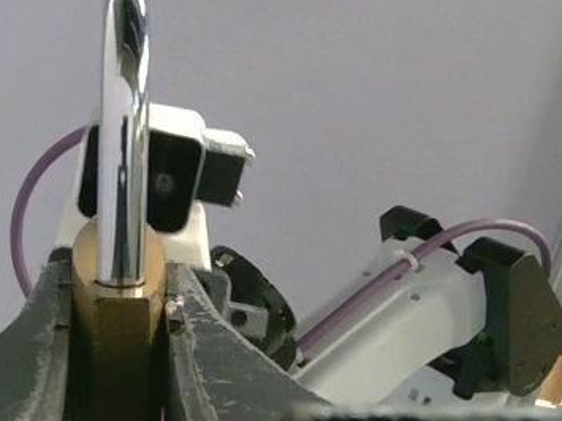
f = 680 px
Looking at this photo, is the shackle at pixel 127,83 farther from the camera than point 558,64?
A: No
B: Yes
A
Looking at this photo, is point 34,98 farther from the camera than point 497,200?
A: No
B: Yes
A
Looking at this photo, is point 372,214 farther from the camera than point 125,334?
A: Yes
B: No
A
Estimate the camera's range to point 68,117.
A: 71.8 cm
B: 143.4 cm
A
Estimate how far from the lens point 383,155 is.
A: 38.7 cm
B: 79.6 cm
B
How far apart are point 125,334 and the shackle at pixel 127,83 in real space, point to point?
A: 3.8 cm
B: 7.1 cm
A
need distance point 68,117 to point 383,155
A: 18.3 cm
B: 35.2 cm
B
Between point 558,64 and point 497,200, how far is it?
A: 23.2 cm
B: 11.0 cm
C: 33.6 cm
D: 16.0 cm
D
